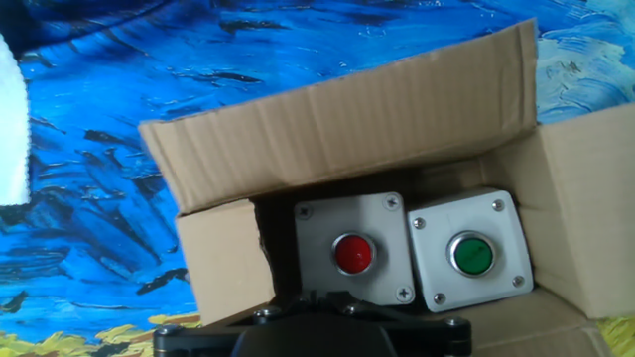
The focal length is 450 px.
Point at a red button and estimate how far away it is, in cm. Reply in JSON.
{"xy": [353, 251], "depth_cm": 28.8}
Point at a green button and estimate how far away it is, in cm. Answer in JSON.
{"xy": [472, 253], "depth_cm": 29.2}
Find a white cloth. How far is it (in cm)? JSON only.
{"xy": [14, 100], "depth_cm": 42.2}
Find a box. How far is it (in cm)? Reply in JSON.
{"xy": [418, 128], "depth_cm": 23.7}
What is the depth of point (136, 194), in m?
0.409
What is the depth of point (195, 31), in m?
0.409
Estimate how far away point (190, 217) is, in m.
0.256
